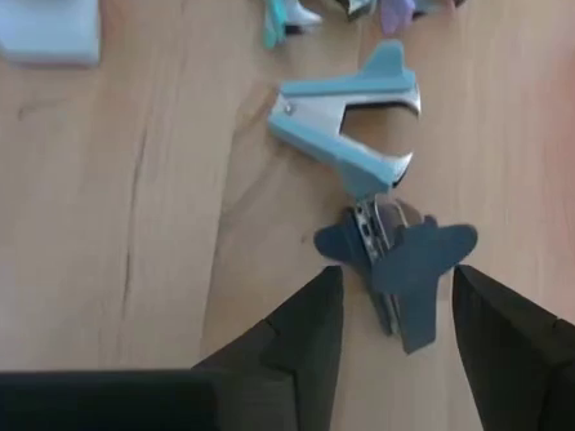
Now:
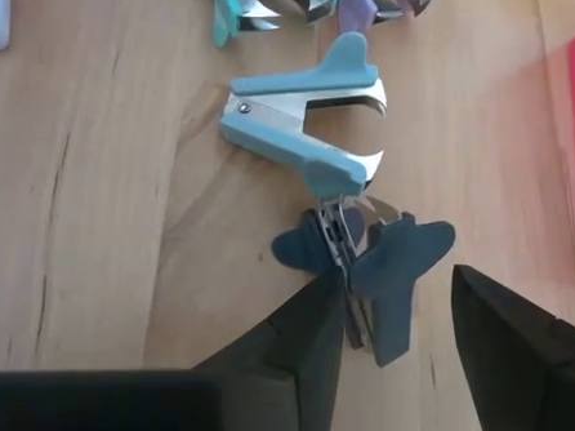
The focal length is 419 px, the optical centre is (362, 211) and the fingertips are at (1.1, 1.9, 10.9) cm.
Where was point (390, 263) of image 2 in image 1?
[411, 263]
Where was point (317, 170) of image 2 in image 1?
[350, 171]
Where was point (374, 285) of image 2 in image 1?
[395, 282]
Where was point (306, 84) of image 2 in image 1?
[346, 88]
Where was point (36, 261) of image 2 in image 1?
[121, 241]
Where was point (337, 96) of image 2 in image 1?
[373, 100]
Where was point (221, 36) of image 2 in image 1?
[270, 40]
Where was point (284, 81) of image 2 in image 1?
[326, 85]
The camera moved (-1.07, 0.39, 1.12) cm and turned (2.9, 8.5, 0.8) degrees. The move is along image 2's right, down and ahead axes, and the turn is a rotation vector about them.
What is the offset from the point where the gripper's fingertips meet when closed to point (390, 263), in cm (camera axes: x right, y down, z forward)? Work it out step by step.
Same point in image 1: (411, 263)
Lens distortion: small
Corrected for the turn = (411, 263) rotated by (-2.9, -8.5, -0.8) degrees = (350, 284)
Shift in x = 350 - 390 = -40 px
Pixels from centre = 350 - 362 = -12 px
Depth = (focal length × move right - pixels from centre × move ahead) / shift = (419 × (-1.07) - (-12) × 1.12) / (-40) = (-448.33 - (-13.44)) / (-40) = -434.89 / (-40) = 10.9 cm
Right of the camera = (x - centre x) × depth / focal length = (390 - 362) × 10.9 / 419 = 0.7 cm
Down from the camera = (y - centre y) × depth / focal length = (263 - 211) × 10.9 / 419 = 1.4 cm
Offset = (right, down, depth) - fingertips = (0.7, 1.4, 10.9) - (1.1, 1.9, 10.9) = (-0.4, -0.5, 0.0) cm
Between the fingers? yes
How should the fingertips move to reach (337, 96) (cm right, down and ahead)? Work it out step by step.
Same point in image 1: (373, 100)
Lens distortion: small
Corrected for the turn = (373, 100) rotated by (-2.9, -8.5, -0.8) degrees = (309, 122)
Shift in x = 309 - 337 = -28 px
Pixels from centre = 309 - 362 = -53 px
Depth = (focal length × move right - pixels from centre × move ahead) / shift = (419 × (-1.07) - (-53) × 1.12) / (-28) = (-448.33 - (-59.36)) / (-28) = -388.97 / (-28) = 13.9 cm
Right of the camera = (x - centre x) × depth / focal length = (337 - 362) × 13.9 / 419 = -0.8 cm
Down from the camera = (y - centre y) × depth / focal length = (96 - 211) × 13.9 / 419 = -3.8 cm
Offset = (right, down, depth) - fingertips = (-0.8, -3.8, 13.9) - (1.1, 1.9, 10.9) = (-1.9, -5.7, 3.0) cm
Between the fingers? no
